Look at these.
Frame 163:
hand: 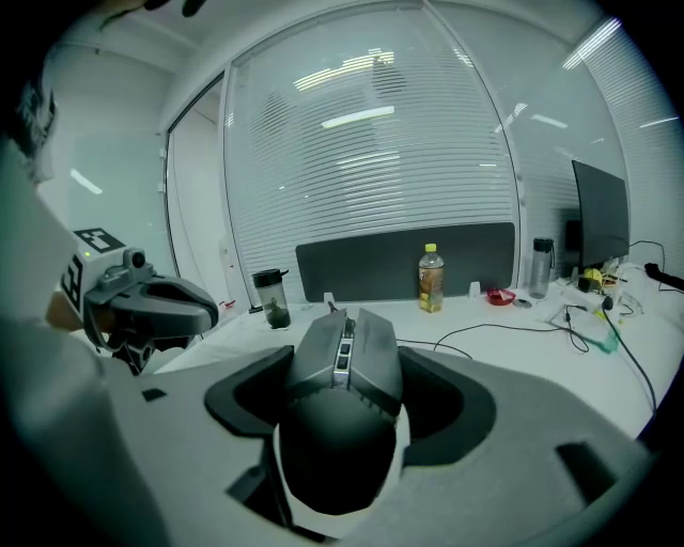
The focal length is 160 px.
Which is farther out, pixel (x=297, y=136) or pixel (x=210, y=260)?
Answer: pixel (x=210, y=260)
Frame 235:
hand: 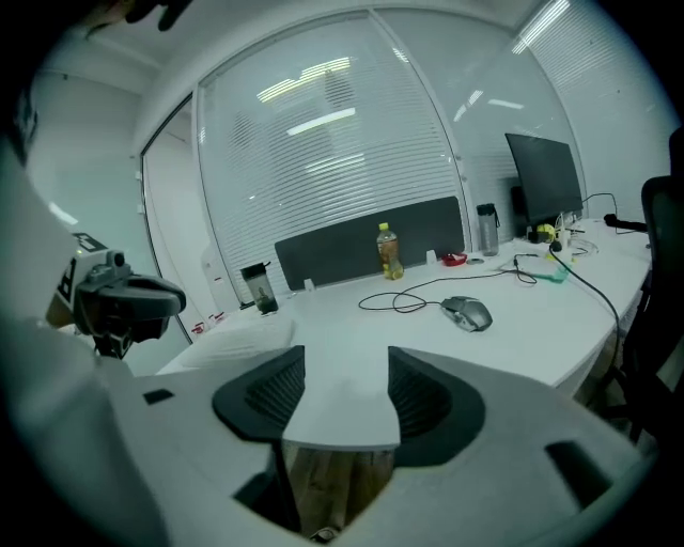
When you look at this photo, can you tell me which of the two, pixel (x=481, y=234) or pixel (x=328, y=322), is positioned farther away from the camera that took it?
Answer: pixel (x=481, y=234)
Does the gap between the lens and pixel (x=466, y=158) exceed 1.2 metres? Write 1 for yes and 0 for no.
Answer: 0
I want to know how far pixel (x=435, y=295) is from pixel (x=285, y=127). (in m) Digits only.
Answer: 0.929
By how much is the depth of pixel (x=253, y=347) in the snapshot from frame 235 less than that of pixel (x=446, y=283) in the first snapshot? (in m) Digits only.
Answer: 0.161
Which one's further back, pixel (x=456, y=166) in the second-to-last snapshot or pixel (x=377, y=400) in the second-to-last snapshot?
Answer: pixel (x=456, y=166) in the second-to-last snapshot
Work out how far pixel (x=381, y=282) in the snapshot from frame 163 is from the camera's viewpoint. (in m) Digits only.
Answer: 0.564
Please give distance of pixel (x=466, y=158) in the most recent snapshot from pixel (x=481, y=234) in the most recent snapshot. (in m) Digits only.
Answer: 0.345
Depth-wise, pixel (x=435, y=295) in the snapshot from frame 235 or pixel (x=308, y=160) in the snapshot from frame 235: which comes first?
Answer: pixel (x=435, y=295) in the snapshot from frame 235
